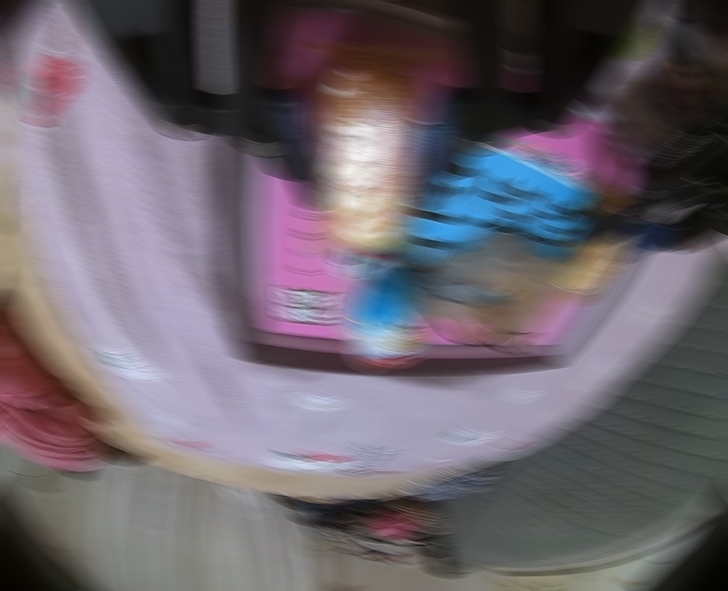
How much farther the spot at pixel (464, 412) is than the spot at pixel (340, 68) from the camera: ten inches.
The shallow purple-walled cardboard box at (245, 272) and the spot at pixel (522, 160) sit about seven inches from each other.
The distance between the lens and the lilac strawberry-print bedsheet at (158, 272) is six inches.
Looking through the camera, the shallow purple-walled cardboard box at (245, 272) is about six inches away.
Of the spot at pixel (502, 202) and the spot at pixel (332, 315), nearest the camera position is the spot at pixel (502, 202).
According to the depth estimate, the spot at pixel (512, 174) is six inches from the camera.
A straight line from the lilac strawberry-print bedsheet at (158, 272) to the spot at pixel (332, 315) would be five inches long.
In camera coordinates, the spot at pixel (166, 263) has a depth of six inches.
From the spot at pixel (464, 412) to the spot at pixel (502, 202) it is twelve inches.
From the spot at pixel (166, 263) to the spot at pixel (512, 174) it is nine inches.
